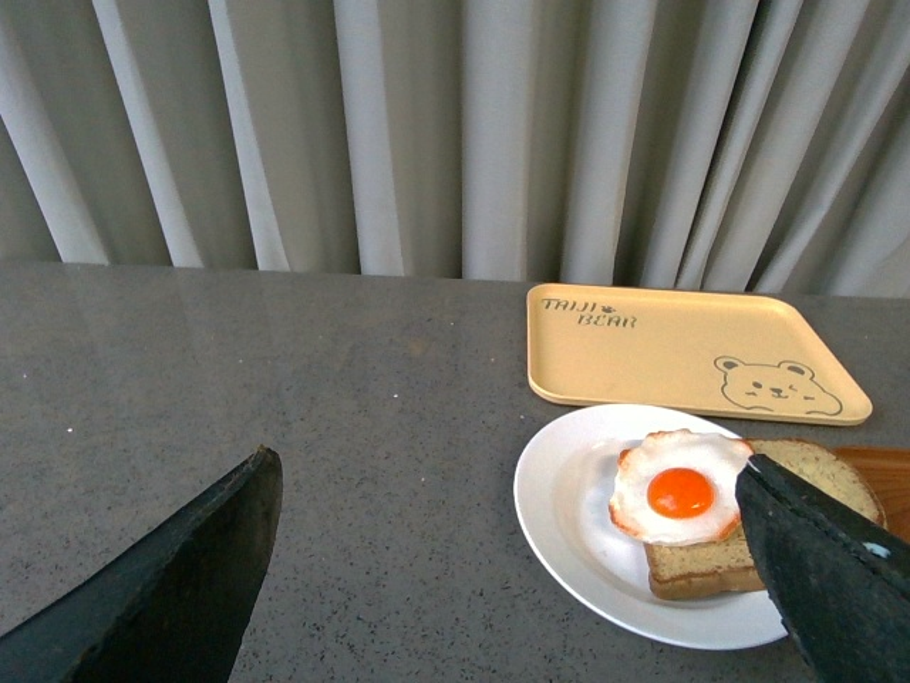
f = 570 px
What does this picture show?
A robot gripper is over a dark speckled table that holds a white plate with a fried egg and bread, next to a pale yellow tray.
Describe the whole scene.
A dark grey speckled table stands in front of a pleated grey curtain, and its left side is mostly empty. On the right are a white plate with a fried egg and bread, a pale yellow tray behind it, and part of a brown wooden-looking object at the edge. Two dark gripper fingers reach in from the bottom corners.
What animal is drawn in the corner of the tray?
A winking bear
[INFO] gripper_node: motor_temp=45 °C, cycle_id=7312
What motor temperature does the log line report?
45 °C
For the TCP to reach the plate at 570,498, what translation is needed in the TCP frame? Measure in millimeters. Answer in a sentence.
From the current fingertip position, the plate at 570,498 is reached by moving 75 mm to the right, 225 mm down and 220 mm forward.
